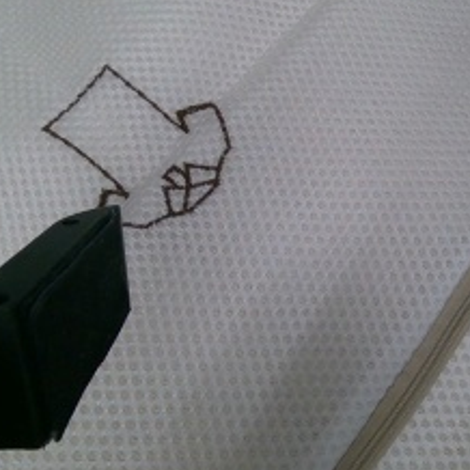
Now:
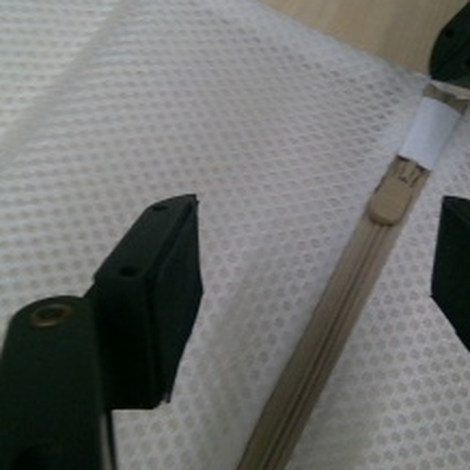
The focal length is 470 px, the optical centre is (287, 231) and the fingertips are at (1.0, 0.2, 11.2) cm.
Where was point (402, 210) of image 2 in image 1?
out of view
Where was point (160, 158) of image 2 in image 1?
[380, 80]
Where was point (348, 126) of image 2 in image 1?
out of view
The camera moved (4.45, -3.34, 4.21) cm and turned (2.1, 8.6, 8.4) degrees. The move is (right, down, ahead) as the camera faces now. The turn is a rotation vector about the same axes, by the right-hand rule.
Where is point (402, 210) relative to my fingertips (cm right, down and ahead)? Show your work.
Same point in image 1: out of view, so can't triangulate
Estimated depth: about 15.5 cm
Right of the camera = (x - centre x) * depth / focal length = (402 - 287) * 15.5 / 470 = 3.8 cm
Down from the camera = (y - centre y) * depth / focal length = (210 - 231) * 15.5 / 470 = -0.7 cm
From the fingertips = (right, down, depth) - fingertips = (3.8, -0.7, 15.5) - (1.0, 0.2, 11.2) = (2.8, -0.9, 4.3) cm
Would the fingertips close on that exact spot? no
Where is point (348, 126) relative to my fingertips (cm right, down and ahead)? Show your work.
Same point in image 1: out of view, so can't triangulate
Estimated depth: about 16.6 cm
Right of the camera = (x - centre x) * depth / focal length = (348 - 287) * 16.6 / 470 = 2.2 cm
Down from the camera = (y - centre y) * depth / focal length = (126 - 231) * 16.6 / 470 = -3.7 cm
From the fingertips = (right, down, depth) - fingertips = (2.2, -3.7, 16.6) - (1.0, 0.2, 11.2) = (1.2, -3.9, 5.4) cm
Would the fingertips close on that exact spot? no
